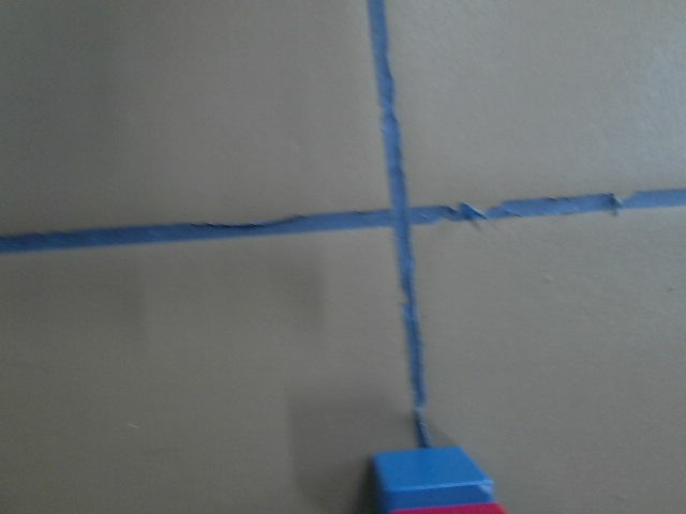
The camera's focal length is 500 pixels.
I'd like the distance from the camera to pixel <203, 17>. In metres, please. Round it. 0.28
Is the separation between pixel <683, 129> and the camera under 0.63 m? yes
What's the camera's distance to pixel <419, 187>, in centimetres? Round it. 28
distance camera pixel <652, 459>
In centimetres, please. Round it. 28
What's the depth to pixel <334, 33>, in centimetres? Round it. 28
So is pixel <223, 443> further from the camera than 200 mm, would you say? yes
